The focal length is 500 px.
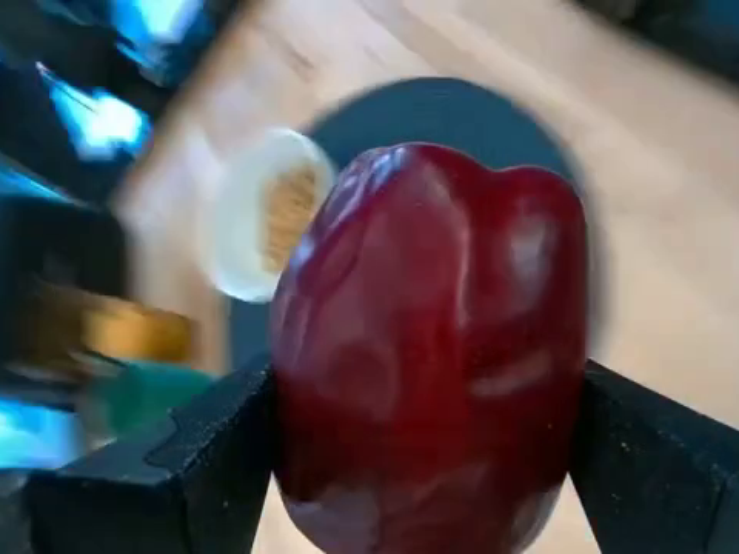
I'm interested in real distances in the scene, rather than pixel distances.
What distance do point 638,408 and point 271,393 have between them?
0.201 ft

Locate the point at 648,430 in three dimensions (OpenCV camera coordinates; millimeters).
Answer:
(40, 22, 71)

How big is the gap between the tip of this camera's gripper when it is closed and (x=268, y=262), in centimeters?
37.1

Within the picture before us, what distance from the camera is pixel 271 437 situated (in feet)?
0.305

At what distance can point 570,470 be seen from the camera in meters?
0.094

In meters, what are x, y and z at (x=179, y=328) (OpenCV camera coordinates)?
(-0.214, 0.058, 0.557)

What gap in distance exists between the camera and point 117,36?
60.5cm

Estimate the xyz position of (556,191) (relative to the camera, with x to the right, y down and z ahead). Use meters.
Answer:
(0.032, -0.014, 0.084)

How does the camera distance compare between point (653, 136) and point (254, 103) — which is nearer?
point (653, 136)

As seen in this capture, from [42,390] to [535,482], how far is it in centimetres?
63.7

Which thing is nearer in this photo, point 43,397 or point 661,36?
point 661,36

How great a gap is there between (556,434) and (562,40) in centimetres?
38.4

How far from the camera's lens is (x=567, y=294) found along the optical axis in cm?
8.3

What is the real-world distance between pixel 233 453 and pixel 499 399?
42 millimetres

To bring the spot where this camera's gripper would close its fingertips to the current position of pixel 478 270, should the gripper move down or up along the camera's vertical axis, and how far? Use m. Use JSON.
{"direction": "up", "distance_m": 0.021}

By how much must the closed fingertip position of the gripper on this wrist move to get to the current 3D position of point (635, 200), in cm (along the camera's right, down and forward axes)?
(16.8, -7.1, 22.3)

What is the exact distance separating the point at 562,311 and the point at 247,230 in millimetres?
420

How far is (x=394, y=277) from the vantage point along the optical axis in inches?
3.13

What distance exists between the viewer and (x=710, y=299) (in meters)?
0.298

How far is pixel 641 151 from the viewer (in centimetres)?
33.7

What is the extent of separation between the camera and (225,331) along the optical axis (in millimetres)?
524

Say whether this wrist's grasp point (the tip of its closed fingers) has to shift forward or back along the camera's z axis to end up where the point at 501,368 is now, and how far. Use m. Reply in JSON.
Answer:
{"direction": "back", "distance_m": 0.031}

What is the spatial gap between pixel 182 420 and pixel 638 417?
0.221 ft

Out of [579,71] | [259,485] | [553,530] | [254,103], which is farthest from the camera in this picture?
[254,103]

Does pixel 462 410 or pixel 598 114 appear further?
pixel 598 114

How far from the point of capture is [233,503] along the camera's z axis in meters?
0.075

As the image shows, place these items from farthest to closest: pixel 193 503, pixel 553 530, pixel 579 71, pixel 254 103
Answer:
pixel 254 103 > pixel 579 71 > pixel 553 530 > pixel 193 503
